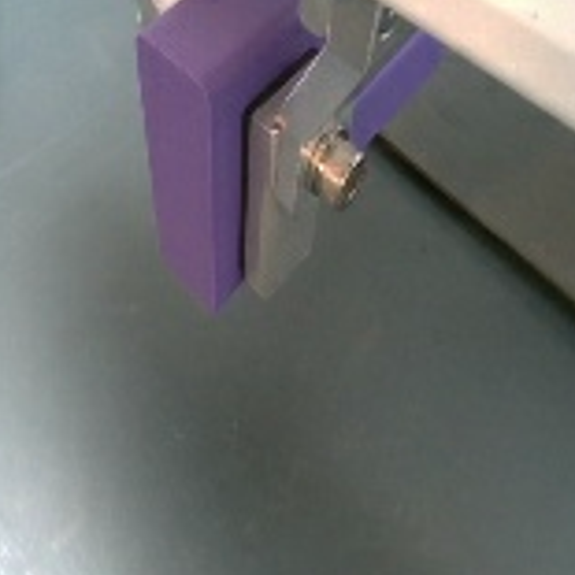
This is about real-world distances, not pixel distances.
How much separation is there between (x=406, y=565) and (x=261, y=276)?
93 mm

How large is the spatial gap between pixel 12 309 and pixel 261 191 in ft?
0.397

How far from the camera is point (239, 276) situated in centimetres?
14.7

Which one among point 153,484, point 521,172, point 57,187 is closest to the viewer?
point 153,484

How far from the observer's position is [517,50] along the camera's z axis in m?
0.069

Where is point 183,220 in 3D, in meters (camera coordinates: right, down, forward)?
(-0.025, -0.012, 0.136)

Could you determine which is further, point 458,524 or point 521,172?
point 521,172

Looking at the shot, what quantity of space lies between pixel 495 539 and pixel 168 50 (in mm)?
157

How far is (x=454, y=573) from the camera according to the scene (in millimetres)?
188

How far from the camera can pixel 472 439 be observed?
0.703 ft

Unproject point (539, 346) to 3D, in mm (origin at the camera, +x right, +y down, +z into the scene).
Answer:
(98, 18, 242)

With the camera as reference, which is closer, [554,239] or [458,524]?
[458,524]

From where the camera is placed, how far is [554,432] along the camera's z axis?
22.3cm

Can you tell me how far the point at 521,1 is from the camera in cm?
6.8

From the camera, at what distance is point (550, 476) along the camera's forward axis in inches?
8.41

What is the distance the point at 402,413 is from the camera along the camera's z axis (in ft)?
0.699

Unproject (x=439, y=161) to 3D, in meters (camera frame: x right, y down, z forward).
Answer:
(0.065, -0.041, 0.265)

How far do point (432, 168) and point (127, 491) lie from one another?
16.8 centimetres

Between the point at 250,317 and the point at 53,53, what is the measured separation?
146 mm

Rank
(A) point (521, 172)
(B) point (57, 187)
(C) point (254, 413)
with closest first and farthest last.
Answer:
(C) point (254, 413) < (B) point (57, 187) < (A) point (521, 172)

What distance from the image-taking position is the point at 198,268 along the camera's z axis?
0.143 metres

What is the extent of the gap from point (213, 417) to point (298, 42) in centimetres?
10.6
